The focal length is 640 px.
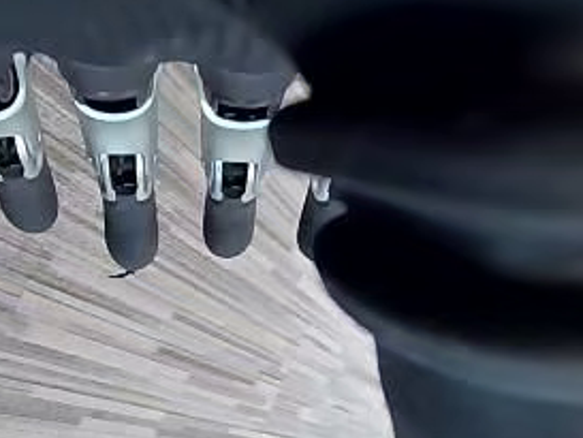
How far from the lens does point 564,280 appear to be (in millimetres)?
66

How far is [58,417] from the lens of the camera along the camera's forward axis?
0.924 m

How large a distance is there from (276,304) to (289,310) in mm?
86

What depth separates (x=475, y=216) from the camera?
0.200ft

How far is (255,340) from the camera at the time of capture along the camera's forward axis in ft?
4.618

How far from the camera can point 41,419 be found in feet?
2.929

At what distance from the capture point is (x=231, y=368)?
4.450 ft

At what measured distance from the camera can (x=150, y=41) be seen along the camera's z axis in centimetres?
9.0

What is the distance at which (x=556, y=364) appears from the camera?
0.065m

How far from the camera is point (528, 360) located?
66 millimetres

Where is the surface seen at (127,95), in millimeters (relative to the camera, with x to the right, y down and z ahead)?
(-32, -23, 127)

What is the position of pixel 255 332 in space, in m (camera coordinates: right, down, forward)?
(-0.079, 0.251, 1.393)

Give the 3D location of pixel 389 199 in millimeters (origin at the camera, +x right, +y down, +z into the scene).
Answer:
(10, -1, 68)

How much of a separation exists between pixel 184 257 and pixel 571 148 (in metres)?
1.059

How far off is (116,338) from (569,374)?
3.265 ft
